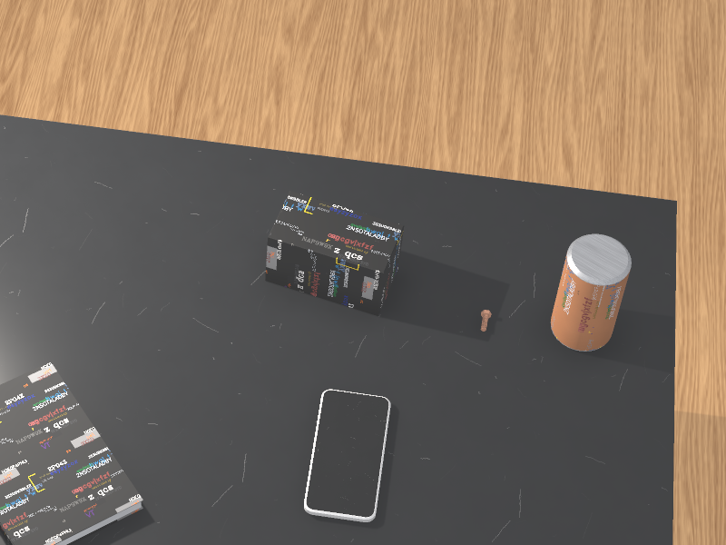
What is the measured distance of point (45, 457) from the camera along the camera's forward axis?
79.50 inches

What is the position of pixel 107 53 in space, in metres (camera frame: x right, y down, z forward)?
(-0.425, -0.365, 3.434)

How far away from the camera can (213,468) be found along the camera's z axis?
204.5 centimetres

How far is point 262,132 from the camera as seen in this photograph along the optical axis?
10.997 ft

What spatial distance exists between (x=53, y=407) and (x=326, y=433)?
274 mm

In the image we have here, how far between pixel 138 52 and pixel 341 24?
13.79 inches

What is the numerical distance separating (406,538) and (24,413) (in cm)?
39.8

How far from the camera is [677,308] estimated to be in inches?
125.65

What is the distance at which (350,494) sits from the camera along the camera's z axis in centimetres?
202.8

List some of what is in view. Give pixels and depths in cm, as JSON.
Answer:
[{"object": "phone", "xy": [348, 456], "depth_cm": 205.5}]

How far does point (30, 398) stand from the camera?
2.060 meters

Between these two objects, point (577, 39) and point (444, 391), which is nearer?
point (444, 391)

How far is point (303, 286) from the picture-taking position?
217.8cm

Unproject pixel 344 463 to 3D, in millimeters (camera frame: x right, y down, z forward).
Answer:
(-18, 190, 2049)

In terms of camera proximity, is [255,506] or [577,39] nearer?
[255,506]

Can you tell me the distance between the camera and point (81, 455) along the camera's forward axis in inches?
79.67

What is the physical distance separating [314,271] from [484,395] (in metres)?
0.219

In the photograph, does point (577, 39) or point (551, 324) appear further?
point (577, 39)
